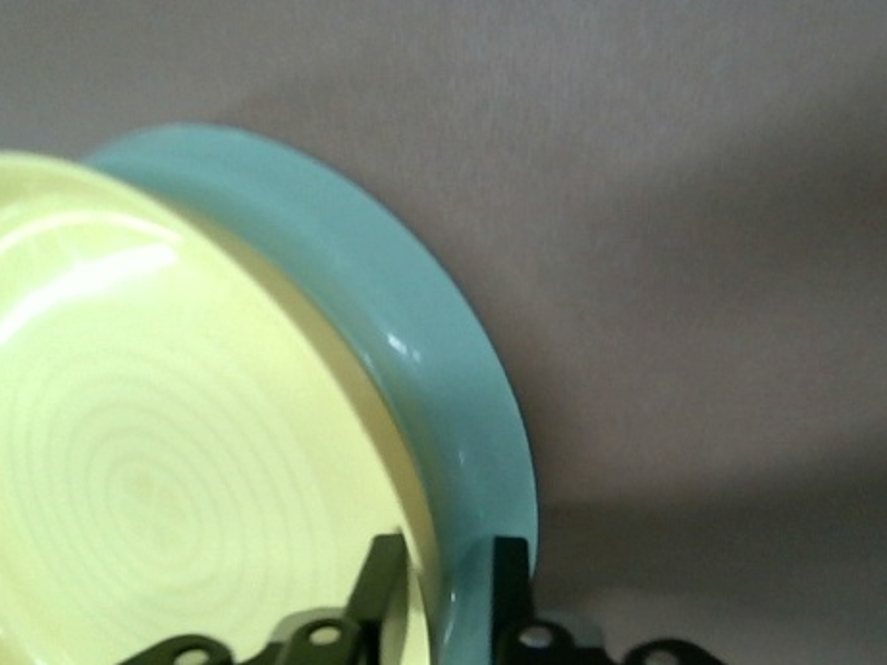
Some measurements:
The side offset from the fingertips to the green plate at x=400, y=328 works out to 1.2 cm to the left.
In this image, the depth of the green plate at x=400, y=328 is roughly 16.6 cm.
